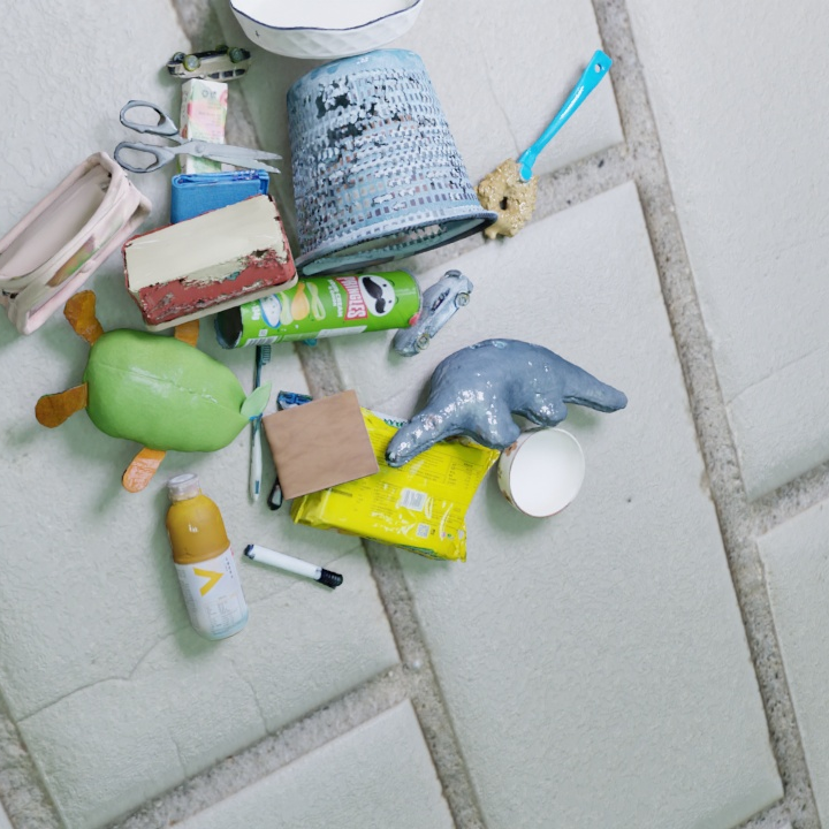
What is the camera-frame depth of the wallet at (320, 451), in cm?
119.3
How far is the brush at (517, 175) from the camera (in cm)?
125.9
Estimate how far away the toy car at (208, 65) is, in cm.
113.0
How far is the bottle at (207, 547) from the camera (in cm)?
119.8
